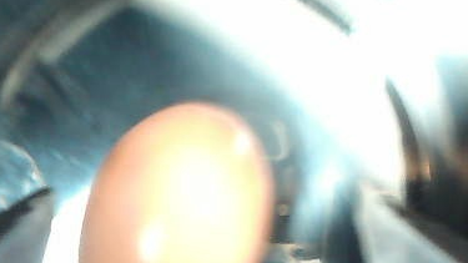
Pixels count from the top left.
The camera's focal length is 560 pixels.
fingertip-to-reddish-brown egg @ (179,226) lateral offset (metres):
0.008 left
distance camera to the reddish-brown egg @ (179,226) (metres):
0.118
